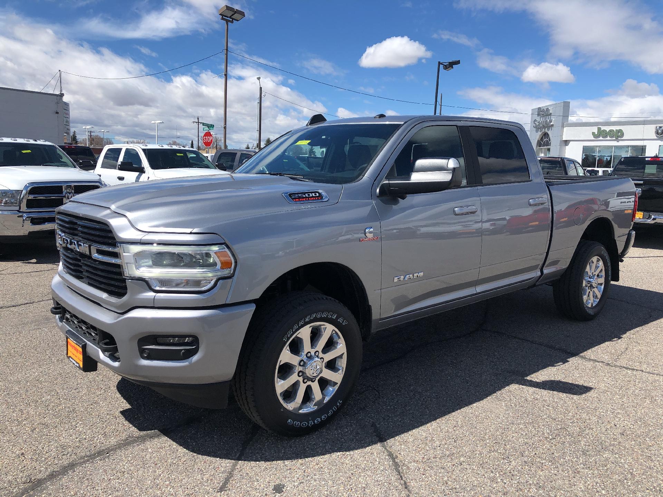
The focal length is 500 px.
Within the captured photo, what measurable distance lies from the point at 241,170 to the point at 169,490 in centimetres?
252

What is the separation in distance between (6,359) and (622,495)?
4.31m

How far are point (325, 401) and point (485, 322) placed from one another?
9.17ft

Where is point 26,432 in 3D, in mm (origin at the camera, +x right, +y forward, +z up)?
(-1799, 2961, -1086)

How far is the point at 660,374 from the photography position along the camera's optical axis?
3.97 metres

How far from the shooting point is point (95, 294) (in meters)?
2.77

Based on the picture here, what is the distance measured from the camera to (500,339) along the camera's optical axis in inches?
186

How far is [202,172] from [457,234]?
8.13m

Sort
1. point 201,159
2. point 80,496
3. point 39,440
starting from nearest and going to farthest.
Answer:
1. point 80,496
2. point 39,440
3. point 201,159

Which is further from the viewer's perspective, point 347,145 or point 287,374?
point 347,145

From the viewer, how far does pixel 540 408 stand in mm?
3355

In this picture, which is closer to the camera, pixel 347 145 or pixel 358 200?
pixel 358 200

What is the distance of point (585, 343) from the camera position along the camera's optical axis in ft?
15.3

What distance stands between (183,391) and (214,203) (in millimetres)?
996

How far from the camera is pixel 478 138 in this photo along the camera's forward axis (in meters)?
4.20

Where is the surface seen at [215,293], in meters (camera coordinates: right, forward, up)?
(-0.57, 2.48, -0.22)

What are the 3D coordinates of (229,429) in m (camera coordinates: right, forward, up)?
(-0.62, 3.06, -1.11)

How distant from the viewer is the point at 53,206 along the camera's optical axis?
7.85 m

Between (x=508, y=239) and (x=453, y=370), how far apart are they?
1.17m

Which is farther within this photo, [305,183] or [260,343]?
[305,183]

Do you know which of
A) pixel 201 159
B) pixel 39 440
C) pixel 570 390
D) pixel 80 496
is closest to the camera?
pixel 80 496

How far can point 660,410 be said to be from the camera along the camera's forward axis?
11.0 feet

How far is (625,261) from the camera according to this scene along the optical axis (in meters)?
8.91
